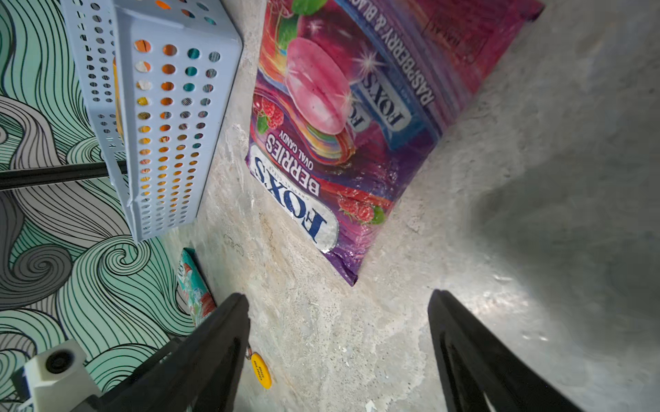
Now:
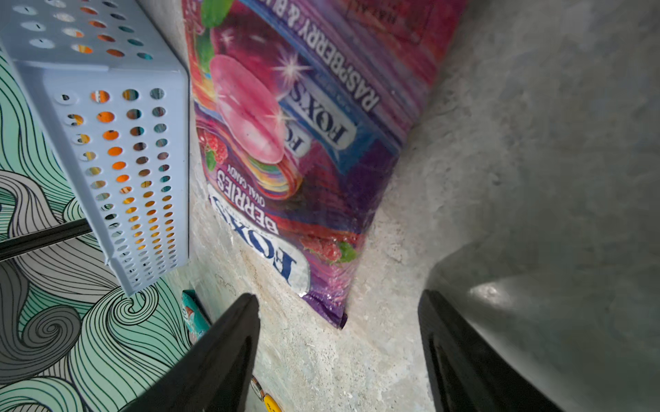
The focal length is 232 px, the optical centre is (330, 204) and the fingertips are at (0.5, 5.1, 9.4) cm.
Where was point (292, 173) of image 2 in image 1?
[347, 144]
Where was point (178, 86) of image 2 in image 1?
[233, 53]
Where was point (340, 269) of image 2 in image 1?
[368, 229]
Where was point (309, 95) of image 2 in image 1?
[378, 85]
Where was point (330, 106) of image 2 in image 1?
[394, 97]
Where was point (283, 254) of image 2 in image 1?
[315, 214]
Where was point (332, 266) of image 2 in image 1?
[362, 226]
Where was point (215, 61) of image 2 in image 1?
[295, 42]
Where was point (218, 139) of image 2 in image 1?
[276, 107]
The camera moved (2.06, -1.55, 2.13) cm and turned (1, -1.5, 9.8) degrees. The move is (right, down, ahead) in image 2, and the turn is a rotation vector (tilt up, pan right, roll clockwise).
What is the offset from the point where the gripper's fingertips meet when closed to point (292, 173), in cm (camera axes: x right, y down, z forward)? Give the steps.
In image 1: (347, 144)
Lens distortion: small
With the camera's turn undone = (347, 144) rotated by (-1, 1.5, -9.8) degrees = (343, 146)
Disparity in x = 343 - 292 = 51 px
Pixels from centre = 343 - 330 = 13 px
Depth = (focal length * move right - pixels from centre * move ahead) / disparity = (232 * 2.06 - 13 * 2.13) / 51 = (477.92 - 27.69) / 51 = 450.23 / 51 = 8.8 cm
Right of the camera = (x - centre x) * depth / focal length = (292 - 330) * 8.8 / 232 = -1.4 cm
Down from the camera = (y - centre y) * depth / focal length = (173 - 204) * 8.8 / 232 = -1.2 cm
From the fingertips = (right, down, depth) - fingertips = (-1.4, -1.2, 8.8) - (0.5, 5.1, 9.4) = (-1.9, -6.3, -0.6) cm
Would closing now pinch that exact spot? no
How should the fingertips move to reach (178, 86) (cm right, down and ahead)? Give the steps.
In image 1: (233, 53)
Lens distortion: small
With the camera's turn undone = (233, 53) rotated by (-1, 1.5, -9.8) degrees = (218, 78)
Disparity in x = 218 - 178 = 40 px
Pixels from centre = 218 - 330 = -112 px
Depth = (focal length * move right - pixels from centre * move ahead) / disparity = (232 * 2.06 - (-112) * 2.13) / 40 = (477.92 - (-238.56)) / 40 = 716.48 / 40 = 17.9 cm
Right of the camera ~ -11.7 cm
Down from the camera ~ -8.5 cm
From the fingertips = (right, down, depth) - fingertips = (-11.7, -8.5, 17.9) - (0.5, 5.1, 9.4) = (-12.2, -13.6, 8.5) cm
Would closing now pinch that exact spot? no
